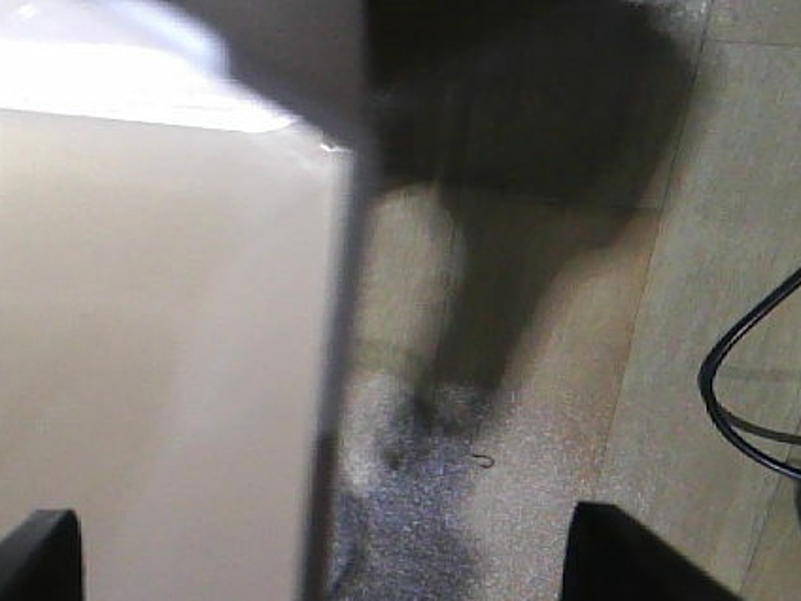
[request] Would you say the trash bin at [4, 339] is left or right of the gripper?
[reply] For the trash bin at [4, 339], it's left.
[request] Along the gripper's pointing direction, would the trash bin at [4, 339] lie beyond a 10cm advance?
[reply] yep
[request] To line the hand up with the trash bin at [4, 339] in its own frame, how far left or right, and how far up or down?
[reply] The gripper should go 11.3cm to the left and 4.9cm down.
